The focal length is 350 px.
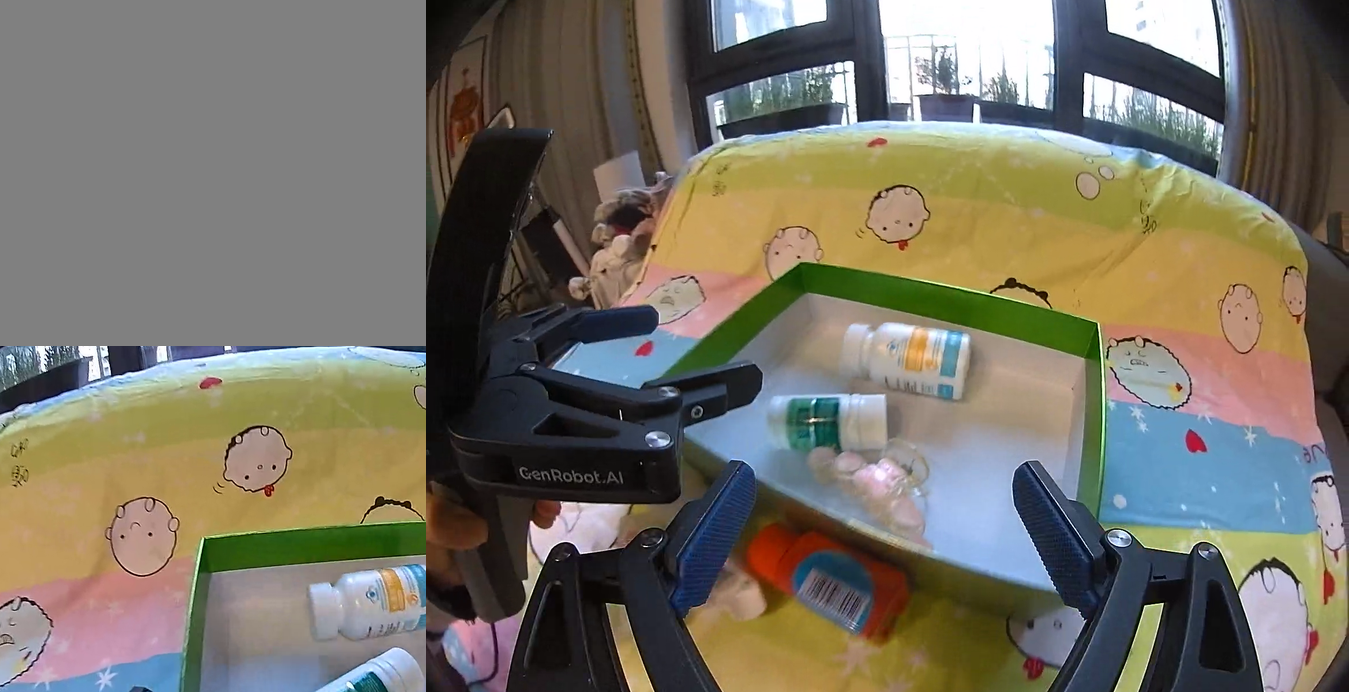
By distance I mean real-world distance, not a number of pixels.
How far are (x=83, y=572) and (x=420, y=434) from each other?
1.360ft

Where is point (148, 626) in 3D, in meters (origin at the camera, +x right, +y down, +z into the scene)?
(-0.061, 0.093, 0.306)

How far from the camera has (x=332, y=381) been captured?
1.231 feet

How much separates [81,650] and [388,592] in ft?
0.879

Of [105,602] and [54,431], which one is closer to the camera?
[105,602]

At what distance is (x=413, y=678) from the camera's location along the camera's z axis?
170mm

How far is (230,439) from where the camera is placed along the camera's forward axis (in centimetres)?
36.9

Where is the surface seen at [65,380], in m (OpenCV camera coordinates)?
(-0.480, -0.442, 0.979)

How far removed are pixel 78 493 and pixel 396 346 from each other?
1141 millimetres

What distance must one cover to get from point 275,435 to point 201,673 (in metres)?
0.257

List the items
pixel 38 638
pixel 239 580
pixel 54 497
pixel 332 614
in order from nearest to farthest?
pixel 332 614 < pixel 239 580 < pixel 38 638 < pixel 54 497

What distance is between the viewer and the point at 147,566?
0.369 metres

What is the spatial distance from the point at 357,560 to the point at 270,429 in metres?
0.173

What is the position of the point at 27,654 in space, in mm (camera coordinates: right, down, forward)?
(-193, 117, 299)

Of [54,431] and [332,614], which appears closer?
[332,614]

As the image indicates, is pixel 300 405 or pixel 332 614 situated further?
pixel 300 405

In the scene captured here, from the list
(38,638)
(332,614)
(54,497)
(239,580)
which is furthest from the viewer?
(54,497)

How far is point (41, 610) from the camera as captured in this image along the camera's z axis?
332mm

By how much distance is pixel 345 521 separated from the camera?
0.380 meters

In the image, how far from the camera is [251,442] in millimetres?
369

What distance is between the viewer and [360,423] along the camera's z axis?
370 mm

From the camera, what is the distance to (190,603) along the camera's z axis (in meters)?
0.215

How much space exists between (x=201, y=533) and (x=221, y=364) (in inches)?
8.53
